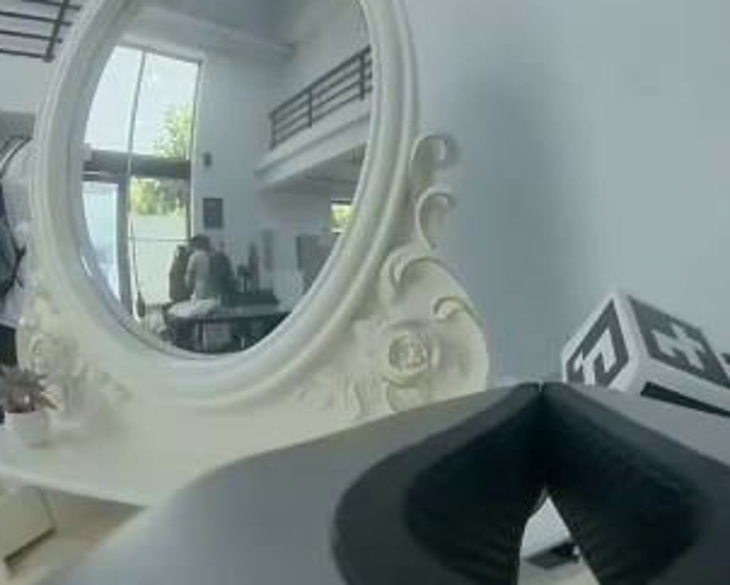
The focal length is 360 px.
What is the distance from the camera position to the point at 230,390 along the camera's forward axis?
424 mm

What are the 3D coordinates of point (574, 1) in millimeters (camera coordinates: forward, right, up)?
(434, 322, 513)

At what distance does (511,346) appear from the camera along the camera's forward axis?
0.665m

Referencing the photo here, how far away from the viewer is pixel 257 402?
1.395 ft

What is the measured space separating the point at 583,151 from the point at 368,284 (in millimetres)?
408

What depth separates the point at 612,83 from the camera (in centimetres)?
41.4

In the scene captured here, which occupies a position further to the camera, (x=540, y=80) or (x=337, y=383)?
(x=540, y=80)

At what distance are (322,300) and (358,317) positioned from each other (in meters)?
0.041

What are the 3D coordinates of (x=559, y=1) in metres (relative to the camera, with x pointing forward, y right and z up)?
(0.458, 0.305, 0.527)

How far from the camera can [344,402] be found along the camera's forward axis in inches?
16.36

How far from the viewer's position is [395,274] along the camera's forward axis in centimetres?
38.6

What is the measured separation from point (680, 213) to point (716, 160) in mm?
96

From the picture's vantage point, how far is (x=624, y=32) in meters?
0.375

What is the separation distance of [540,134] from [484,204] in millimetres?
178

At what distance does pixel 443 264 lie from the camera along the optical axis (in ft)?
1.244

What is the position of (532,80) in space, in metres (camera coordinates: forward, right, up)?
(0.534, 0.277, 0.381)

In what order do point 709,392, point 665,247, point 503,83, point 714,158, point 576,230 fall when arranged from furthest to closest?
point 503,83
point 576,230
point 665,247
point 714,158
point 709,392

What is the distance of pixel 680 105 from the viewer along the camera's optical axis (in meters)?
0.334

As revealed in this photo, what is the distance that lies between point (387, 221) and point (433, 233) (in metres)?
0.050

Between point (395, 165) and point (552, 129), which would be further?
point (552, 129)

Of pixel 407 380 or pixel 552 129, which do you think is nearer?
pixel 407 380

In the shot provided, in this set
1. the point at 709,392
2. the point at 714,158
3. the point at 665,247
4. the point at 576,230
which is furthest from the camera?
the point at 576,230

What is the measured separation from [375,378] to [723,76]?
1.993 ft
